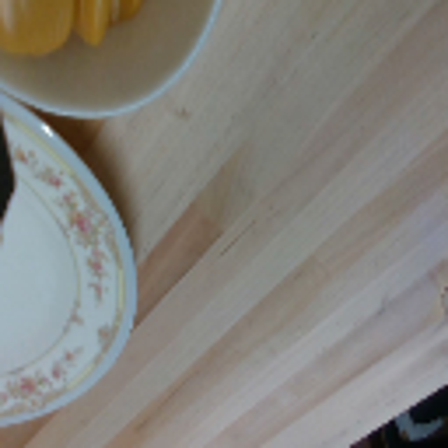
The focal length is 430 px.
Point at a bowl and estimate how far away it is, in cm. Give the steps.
Location: (141, 57)
Endpoints: (23, 97), (207, 30)
Apparent size = sqrt((207 - 23)^2 + (97 - 30)^2) = 196 px
Physical size ≈ 7.3 cm
Distance = focal length * physical size / apparent size = 430 * 7.3 / 196 = 16.0 cm
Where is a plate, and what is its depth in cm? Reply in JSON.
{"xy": [64, 323], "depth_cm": 30.0}
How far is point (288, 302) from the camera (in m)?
0.334
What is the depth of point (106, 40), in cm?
17.9
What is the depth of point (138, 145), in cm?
23.9
